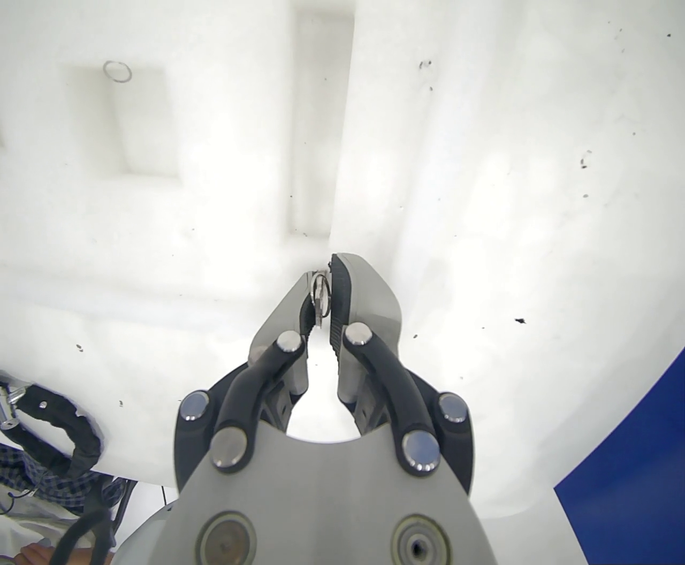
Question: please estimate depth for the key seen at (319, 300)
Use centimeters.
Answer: 11.3 centimeters

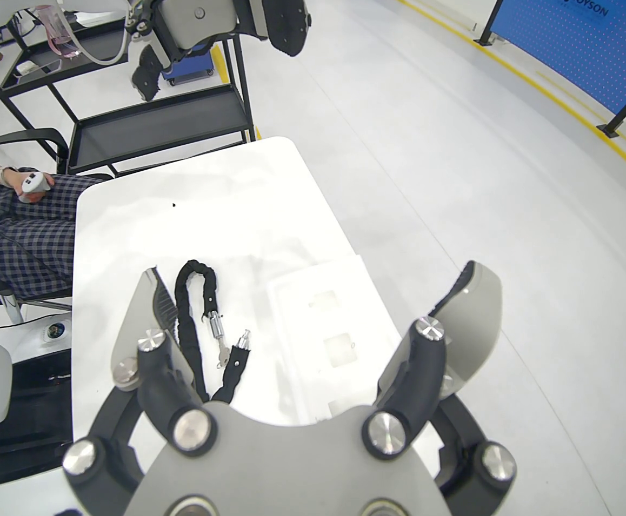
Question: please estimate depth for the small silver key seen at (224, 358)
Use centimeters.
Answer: 46.1 centimeters

